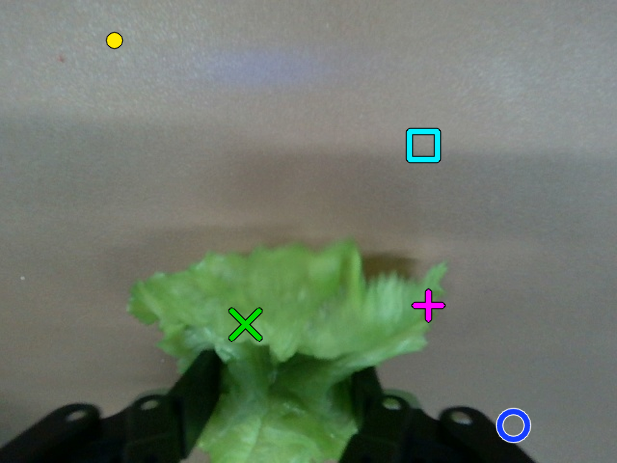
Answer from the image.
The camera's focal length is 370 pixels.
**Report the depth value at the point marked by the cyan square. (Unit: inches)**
5.0

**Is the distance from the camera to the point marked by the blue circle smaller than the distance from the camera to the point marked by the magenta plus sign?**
No

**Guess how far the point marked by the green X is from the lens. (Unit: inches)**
4.6

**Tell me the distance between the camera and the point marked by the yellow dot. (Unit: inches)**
4.6

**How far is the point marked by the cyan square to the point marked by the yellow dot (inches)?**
4.2

